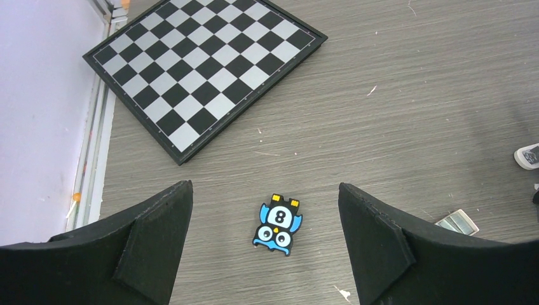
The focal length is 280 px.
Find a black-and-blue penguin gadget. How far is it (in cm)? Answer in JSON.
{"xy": [281, 220], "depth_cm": 34.0}
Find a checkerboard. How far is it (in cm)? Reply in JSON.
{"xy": [199, 56], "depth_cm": 46.2}
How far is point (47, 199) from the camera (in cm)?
40.7
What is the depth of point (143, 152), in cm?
42.2
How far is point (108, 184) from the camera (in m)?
0.406
